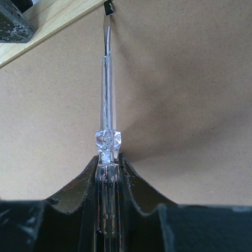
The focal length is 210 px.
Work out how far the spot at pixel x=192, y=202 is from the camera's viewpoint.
About 154 mm.

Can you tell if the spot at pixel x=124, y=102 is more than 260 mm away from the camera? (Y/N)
N

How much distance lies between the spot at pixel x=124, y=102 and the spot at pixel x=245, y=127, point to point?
They're about 68 mm apart.

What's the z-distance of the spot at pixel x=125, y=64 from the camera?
119 mm.

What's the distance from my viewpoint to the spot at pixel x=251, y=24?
Maybe 96 mm.

